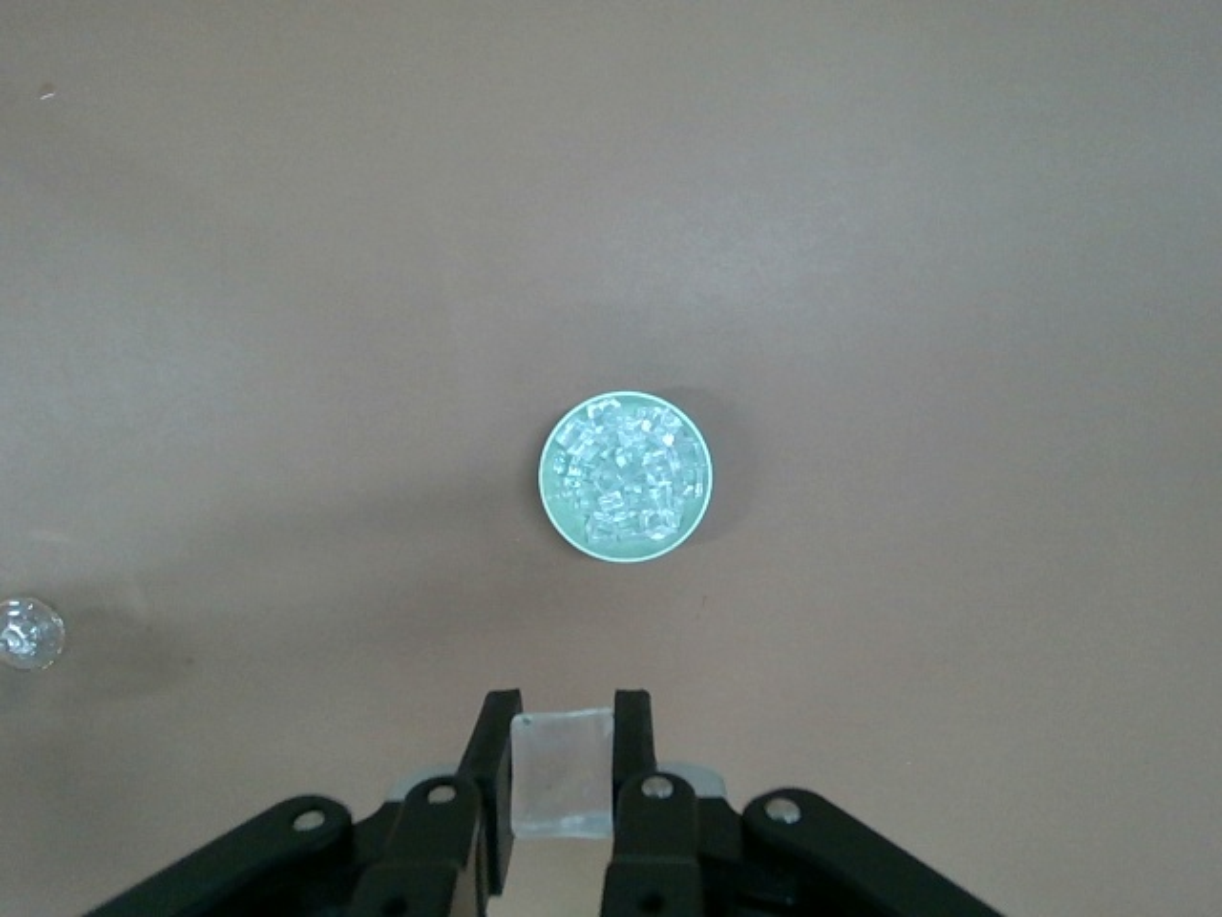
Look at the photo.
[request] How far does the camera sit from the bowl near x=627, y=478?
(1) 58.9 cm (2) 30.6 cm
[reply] 1
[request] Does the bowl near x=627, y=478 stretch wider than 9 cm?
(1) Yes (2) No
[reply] 1
